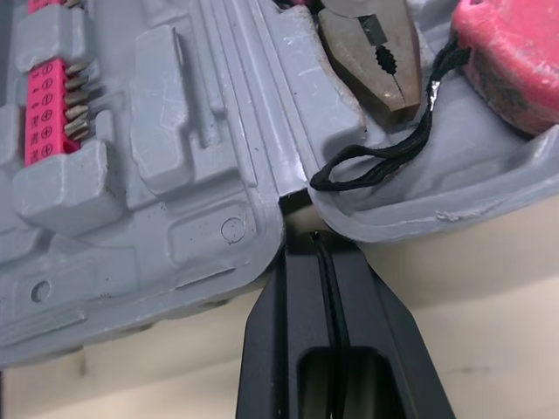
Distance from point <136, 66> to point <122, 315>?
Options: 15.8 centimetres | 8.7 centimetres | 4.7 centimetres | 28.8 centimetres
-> 8.7 centimetres
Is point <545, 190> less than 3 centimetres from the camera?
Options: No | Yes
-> No
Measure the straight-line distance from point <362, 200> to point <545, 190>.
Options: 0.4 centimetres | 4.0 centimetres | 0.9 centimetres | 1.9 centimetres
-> 4.0 centimetres
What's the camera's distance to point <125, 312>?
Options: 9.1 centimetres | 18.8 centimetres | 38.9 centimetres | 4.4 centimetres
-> 9.1 centimetres
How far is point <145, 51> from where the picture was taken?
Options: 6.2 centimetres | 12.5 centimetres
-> 12.5 centimetres
